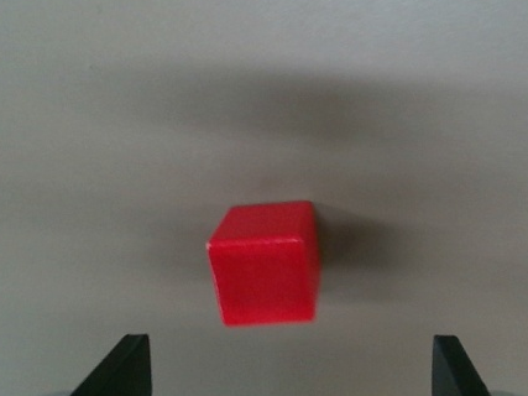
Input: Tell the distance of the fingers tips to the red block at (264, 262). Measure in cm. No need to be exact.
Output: roughly 7 cm
